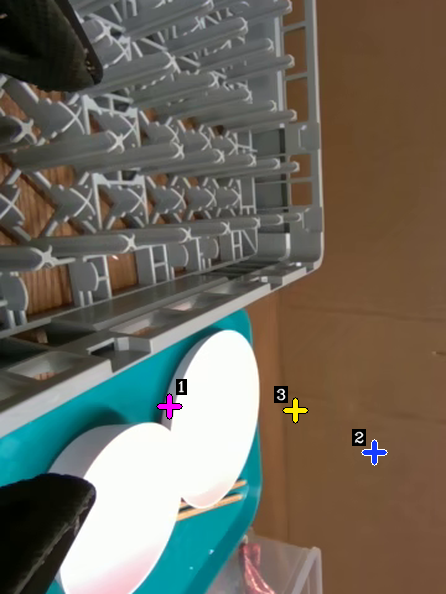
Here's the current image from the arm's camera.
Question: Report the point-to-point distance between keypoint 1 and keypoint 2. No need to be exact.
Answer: 37 cm.

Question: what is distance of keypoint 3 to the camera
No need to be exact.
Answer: 65 cm.

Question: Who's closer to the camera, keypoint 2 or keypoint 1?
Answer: Keypoint 1.

